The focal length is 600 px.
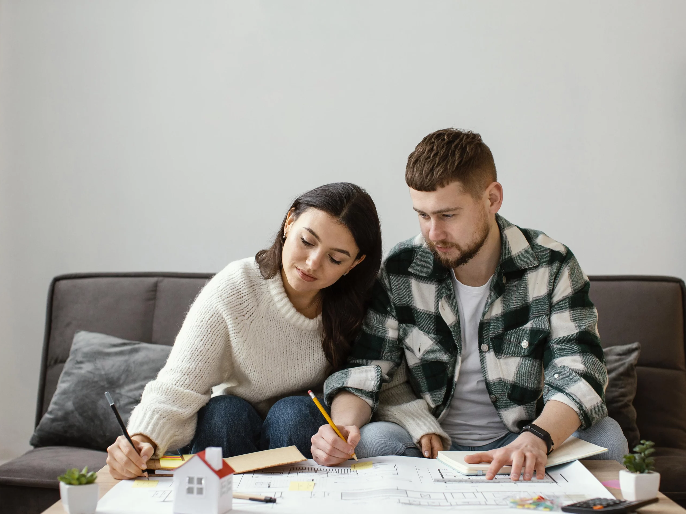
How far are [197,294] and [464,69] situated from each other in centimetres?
126

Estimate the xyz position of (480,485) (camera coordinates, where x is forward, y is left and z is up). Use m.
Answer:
(1.01, -0.23, -0.38)

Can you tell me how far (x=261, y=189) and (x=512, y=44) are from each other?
1.07 meters

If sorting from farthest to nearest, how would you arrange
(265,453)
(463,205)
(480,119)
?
(480,119) > (463,205) > (265,453)

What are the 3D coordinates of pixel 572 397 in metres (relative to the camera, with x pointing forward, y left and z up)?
(1.26, -0.48, -0.29)

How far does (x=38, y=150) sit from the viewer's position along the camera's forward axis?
7.79ft

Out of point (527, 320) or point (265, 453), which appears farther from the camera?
point (527, 320)

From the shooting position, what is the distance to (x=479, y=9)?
7.25 ft

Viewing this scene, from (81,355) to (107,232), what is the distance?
0.67 metres

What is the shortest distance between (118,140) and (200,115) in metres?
0.34

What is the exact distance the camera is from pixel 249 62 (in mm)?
2295

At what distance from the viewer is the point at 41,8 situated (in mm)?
2357

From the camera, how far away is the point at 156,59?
2.33m

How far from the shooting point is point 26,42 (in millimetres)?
2363

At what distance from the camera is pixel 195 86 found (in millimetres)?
2316

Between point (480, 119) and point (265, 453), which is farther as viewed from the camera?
point (480, 119)

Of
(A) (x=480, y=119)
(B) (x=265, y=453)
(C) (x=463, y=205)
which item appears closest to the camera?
(B) (x=265, y=453)

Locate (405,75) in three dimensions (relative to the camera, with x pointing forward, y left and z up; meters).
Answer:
(2.24, -0.23, 0.68)

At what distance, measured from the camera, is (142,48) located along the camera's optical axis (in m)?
2.33

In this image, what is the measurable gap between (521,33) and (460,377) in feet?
4.45

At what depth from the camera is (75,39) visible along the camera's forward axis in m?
2.35

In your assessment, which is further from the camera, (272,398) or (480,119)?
(480,119)

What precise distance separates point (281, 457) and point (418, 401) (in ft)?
1.57
